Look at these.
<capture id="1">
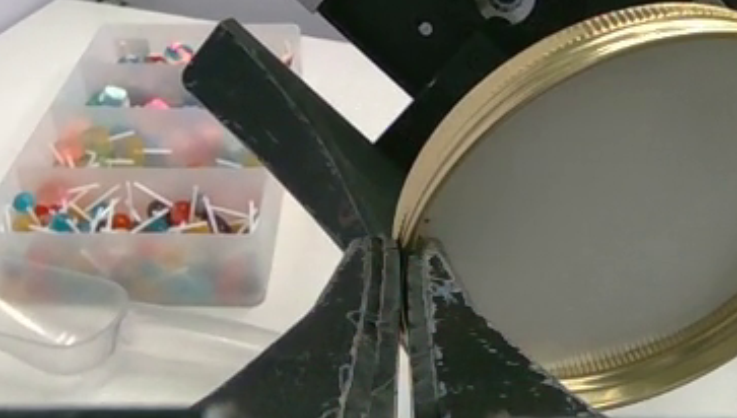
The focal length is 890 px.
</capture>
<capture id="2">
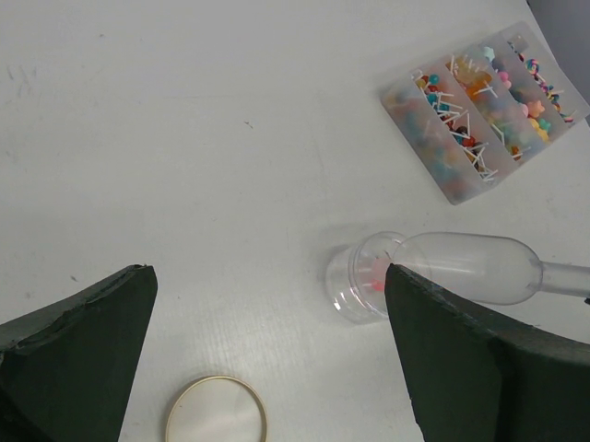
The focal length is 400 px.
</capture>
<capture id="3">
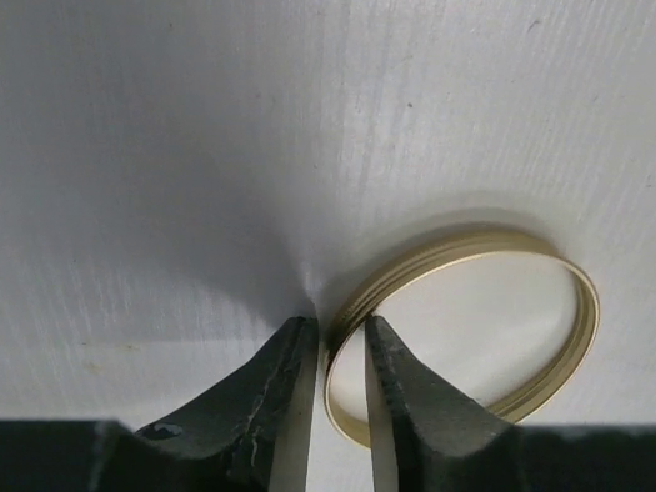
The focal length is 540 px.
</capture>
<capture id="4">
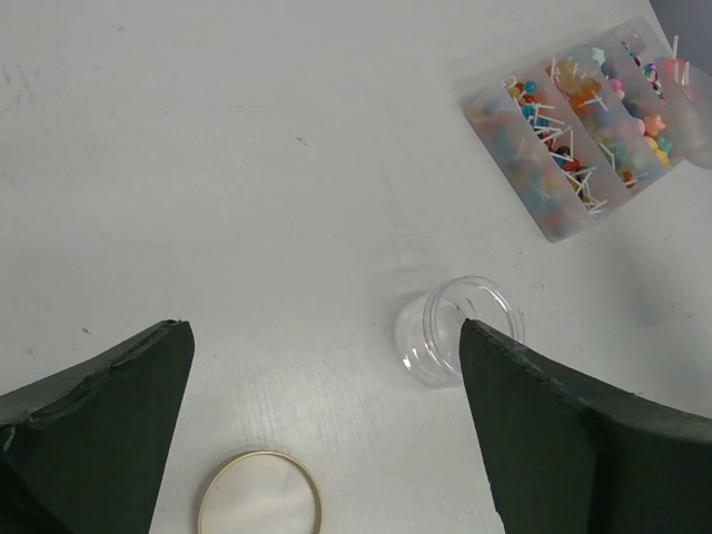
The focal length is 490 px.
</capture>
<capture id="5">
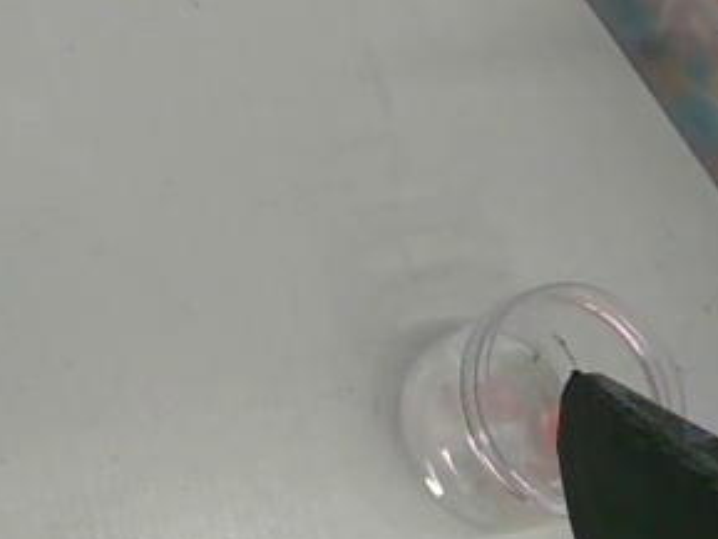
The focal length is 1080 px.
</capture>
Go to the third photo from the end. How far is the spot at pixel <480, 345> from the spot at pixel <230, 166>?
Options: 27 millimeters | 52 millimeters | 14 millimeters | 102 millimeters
102 millimeters
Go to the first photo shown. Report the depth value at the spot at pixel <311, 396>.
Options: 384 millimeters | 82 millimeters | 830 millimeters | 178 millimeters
82 millimeters
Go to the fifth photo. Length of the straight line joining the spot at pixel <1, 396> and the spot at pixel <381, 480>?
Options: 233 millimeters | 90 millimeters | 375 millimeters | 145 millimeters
145 millimeters
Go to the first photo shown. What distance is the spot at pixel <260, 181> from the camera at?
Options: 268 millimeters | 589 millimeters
589 millimeters
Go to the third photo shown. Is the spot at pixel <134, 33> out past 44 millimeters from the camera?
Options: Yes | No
Yes
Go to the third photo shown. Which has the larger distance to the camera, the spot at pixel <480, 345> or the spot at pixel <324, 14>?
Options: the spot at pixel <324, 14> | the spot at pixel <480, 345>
the spot at pixel <480, 345>
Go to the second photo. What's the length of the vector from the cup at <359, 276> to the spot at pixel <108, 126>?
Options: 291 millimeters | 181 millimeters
291 millimeters
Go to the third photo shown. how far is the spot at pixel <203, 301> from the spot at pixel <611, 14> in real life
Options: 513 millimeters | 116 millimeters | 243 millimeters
116 millimeters
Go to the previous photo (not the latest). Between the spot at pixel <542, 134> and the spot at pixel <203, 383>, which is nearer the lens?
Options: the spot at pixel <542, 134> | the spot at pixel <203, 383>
the spot at pixel <203, 383>
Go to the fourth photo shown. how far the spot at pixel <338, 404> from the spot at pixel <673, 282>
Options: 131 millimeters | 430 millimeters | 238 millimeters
430 millimeters
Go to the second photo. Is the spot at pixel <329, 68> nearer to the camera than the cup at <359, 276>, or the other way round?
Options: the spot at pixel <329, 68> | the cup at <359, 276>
the cup at <359, 276>
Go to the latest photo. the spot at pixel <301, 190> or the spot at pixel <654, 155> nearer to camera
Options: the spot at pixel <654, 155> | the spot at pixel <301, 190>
the spot at pixel <301, 190>
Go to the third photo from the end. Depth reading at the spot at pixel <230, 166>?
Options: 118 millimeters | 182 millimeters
118 millimeters
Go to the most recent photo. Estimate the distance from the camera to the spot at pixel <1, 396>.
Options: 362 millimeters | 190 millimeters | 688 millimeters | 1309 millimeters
362 millimeters
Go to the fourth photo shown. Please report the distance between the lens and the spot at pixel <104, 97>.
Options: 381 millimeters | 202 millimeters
381 millimeters
